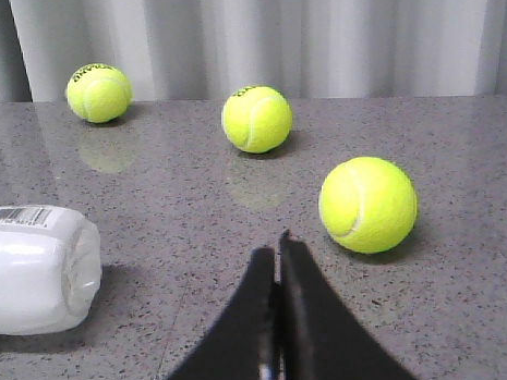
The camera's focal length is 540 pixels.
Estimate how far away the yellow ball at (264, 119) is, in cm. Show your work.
True span ~ 6.8 cm
Edge pixels: (221, 119), (291, 119)
Span in pixels = 291 - 221 = 70 px
Depth = focal length * true span / span in pixels = 540 * 6.8 / 70 = 52.5 cm
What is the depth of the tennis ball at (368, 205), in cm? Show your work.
True span ~ 6.7 cm
Edge pixels: (318, 205), (417, 205)
Span in pixels = 417 - 318 = 99 px
Depth = focal length * true span / span in pixels = 540 * 6.7 / 99 = 36.5 cm
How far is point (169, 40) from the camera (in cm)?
66.4
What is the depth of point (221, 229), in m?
0.42
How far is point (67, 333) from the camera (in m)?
0.32
